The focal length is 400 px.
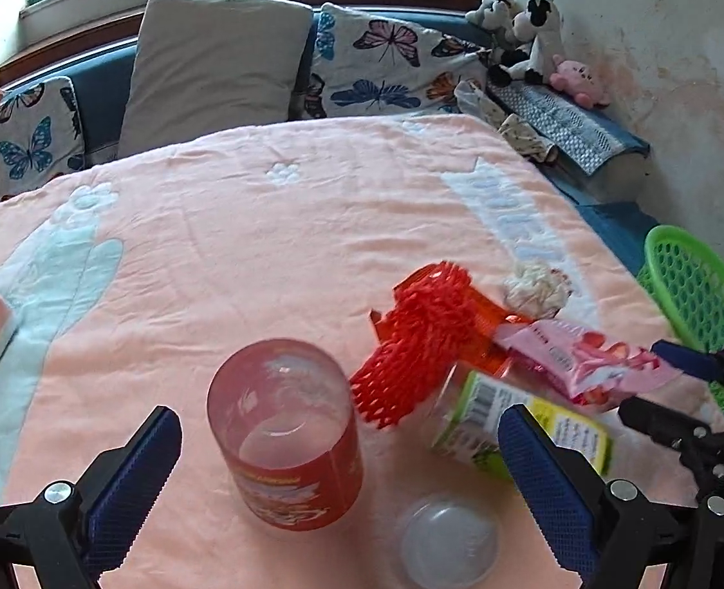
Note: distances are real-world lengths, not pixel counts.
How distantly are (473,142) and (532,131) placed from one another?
70.8 centimetres

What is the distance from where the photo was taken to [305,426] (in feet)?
0.449

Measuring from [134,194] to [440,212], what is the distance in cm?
35.6

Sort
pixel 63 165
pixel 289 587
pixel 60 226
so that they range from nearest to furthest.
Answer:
pixel 289 587 → pixel 60 226 → pixel 63 165

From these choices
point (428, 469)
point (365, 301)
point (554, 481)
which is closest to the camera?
point (554, 481)

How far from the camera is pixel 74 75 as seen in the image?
81.9 cm

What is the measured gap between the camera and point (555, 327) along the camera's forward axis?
0.259m

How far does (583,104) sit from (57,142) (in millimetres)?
1615

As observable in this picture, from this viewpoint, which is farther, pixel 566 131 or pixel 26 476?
pixel 566 131

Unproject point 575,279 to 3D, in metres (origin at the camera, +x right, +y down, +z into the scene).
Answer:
(0.215, -0.016, 0.357)

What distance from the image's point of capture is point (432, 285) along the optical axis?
0.806 ft

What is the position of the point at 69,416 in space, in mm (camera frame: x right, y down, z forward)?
(-223, 94, 233)

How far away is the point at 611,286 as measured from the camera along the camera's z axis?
350mm

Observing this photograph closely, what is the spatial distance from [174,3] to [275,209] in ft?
3.116

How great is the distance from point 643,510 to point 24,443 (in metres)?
0.364

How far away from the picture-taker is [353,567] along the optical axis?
19.0 cm

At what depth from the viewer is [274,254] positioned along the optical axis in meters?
0.350

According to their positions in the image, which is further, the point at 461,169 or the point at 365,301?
the point at 461,169

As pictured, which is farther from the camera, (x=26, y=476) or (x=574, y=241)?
(x=574, y=241)

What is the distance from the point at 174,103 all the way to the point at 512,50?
44.68 inches

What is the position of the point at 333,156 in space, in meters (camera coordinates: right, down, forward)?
(-0.034, -0.171, 0.471)

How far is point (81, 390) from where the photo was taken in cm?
24.8

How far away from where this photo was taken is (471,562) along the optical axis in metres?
0.193
